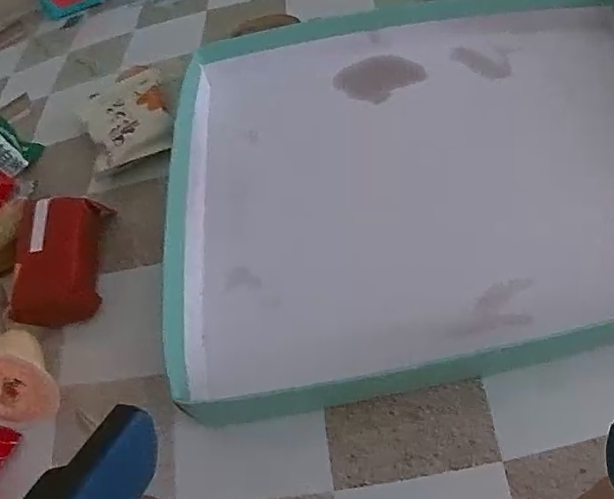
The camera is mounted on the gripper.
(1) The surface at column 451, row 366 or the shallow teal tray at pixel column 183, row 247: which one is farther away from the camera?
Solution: The shallow teal tray at pixel column 183, row 247
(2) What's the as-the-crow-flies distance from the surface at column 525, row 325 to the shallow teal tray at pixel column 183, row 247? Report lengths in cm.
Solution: 16.0 centimeters
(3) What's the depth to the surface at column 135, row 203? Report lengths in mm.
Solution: 306 millimeters
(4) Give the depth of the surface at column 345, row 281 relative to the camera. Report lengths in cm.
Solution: 24.7 centimeters
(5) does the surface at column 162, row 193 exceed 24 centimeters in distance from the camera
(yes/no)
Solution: Yes
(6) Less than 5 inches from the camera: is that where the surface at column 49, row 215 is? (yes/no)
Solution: No
